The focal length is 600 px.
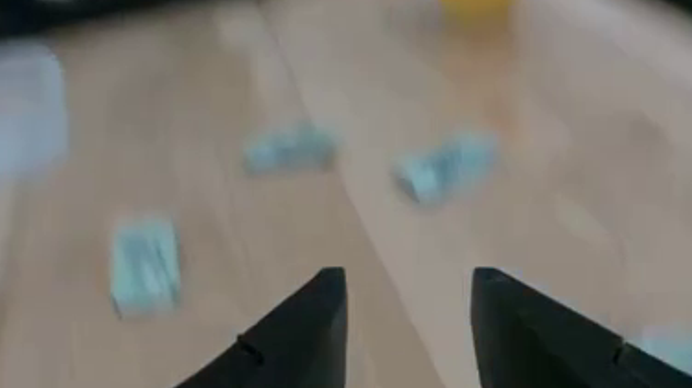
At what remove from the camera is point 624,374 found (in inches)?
2.59

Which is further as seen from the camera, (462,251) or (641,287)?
(462,251)

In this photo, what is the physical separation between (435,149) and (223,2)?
13.04 inches

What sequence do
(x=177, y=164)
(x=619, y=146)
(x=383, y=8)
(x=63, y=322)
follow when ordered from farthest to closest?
(x=383, y=8) > (x=177, y=164) > (x=619, y=146) > (x=63, y=322)

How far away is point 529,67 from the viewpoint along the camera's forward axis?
41.6 cm

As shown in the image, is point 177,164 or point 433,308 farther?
point 177,164

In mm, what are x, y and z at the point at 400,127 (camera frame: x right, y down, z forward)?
(34, -42, 376)

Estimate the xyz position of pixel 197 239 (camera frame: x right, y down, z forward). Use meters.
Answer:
(-0.079, 0.024, 0.317)

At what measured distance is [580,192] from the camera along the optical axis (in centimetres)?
31.1

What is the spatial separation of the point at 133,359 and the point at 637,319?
217 millimetres

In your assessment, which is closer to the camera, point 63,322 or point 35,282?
point 63,322

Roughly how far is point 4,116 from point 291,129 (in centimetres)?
23.1

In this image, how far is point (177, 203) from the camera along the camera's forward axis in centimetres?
34.4

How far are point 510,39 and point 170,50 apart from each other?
0.282 meters

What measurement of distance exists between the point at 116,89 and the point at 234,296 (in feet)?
0.842

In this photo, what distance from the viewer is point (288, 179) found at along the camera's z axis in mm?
349

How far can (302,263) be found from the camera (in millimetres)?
295

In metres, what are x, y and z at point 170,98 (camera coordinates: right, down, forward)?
(-0.130, -0.071, 0.441)

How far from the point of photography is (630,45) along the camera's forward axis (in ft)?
1.391

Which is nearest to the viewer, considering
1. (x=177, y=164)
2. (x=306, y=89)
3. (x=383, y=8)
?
(x=177, y=164)

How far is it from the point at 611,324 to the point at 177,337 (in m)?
0.188

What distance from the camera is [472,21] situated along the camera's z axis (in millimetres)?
475

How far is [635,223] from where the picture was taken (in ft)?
0.948
